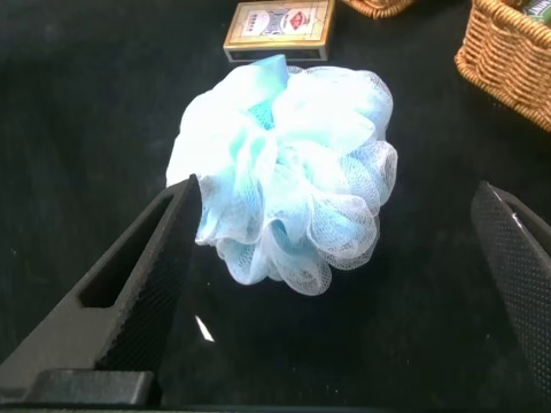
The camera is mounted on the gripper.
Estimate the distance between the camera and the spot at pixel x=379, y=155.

19.5 cm.

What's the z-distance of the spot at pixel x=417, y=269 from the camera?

23.6 cm.

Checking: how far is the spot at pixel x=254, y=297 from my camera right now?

25.7 cm.

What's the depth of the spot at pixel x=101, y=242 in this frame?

30.9 cm.

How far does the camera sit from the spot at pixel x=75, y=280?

30.0 cm.

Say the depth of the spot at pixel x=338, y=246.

17.7 cm.

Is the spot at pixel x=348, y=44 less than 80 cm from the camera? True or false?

True.

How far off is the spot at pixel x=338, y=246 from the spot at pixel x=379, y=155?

5.6 cm.

